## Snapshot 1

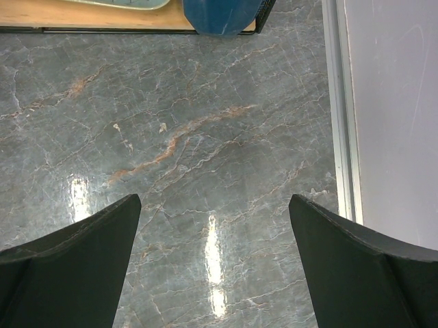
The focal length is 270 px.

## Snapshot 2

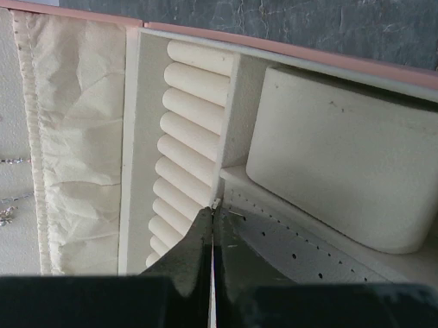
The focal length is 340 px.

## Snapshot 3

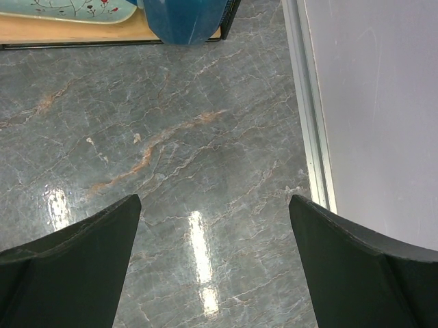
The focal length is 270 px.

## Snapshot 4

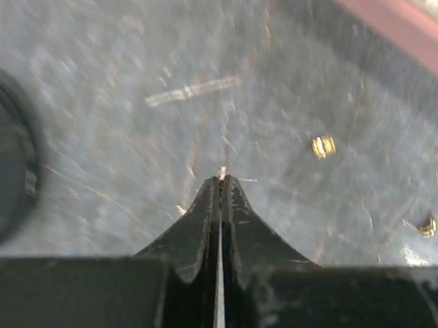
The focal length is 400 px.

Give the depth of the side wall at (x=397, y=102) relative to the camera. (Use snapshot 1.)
27.3 cm
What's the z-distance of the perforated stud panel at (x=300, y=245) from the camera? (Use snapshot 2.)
12.2 cm
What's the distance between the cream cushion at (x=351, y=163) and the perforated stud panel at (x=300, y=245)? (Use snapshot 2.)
3.7 cm
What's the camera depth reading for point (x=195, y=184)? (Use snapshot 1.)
28.4 cm
